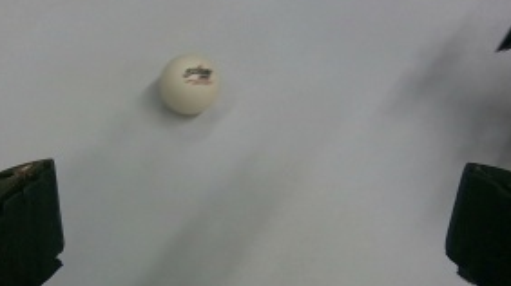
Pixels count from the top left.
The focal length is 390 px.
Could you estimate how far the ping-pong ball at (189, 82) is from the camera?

Roughly 0.249 m from the viewpoint.

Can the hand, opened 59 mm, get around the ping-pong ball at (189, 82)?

Yes.

